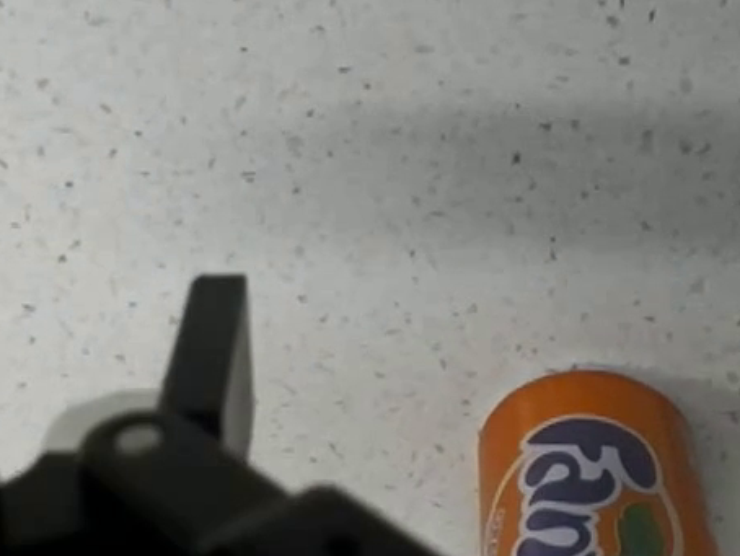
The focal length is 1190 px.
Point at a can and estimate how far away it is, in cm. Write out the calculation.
Location: (587, 480)
Edge pixels: (477, 483), (697, 468)
Size in the image = sqrt((697 - 477)^2 + (483 - 468)^2) = 221 px
True size ≈ 5.5 cm
Depth = focal length * true size / size in the image = 1190 * 5.5 / 221 = 29.6 cm
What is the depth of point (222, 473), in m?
0.11
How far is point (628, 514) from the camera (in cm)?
27.0
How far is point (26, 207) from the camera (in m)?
0.30
